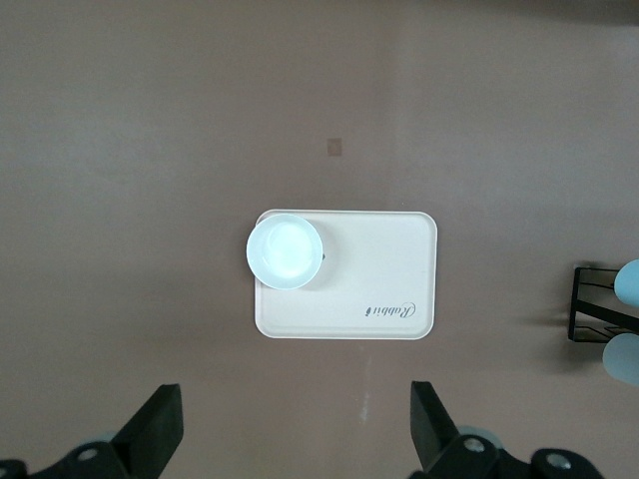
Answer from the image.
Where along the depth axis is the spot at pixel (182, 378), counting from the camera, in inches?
26.5 inches
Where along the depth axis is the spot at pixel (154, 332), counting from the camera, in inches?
26.3 inches
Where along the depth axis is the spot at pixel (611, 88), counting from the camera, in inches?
25.3 inches
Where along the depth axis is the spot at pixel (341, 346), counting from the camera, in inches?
26.5 inches
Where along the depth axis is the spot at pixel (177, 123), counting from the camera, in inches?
25.2 inches
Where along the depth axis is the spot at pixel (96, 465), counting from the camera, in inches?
3.9 inches
